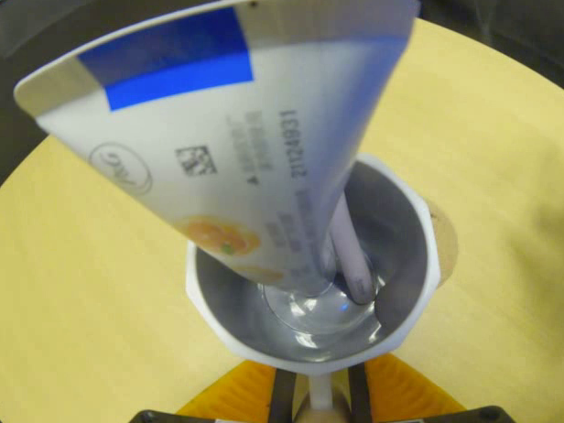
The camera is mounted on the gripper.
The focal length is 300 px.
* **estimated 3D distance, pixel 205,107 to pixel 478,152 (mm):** 259
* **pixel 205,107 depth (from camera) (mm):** 34
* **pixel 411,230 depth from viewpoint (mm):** 96
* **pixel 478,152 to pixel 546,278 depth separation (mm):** 54
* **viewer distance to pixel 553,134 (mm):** 207
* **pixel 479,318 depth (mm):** 163
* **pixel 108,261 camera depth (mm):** 233
